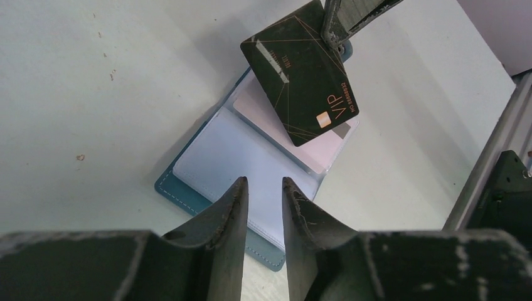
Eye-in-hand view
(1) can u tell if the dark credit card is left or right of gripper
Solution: right
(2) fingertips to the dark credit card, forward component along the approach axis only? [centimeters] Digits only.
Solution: 7.0
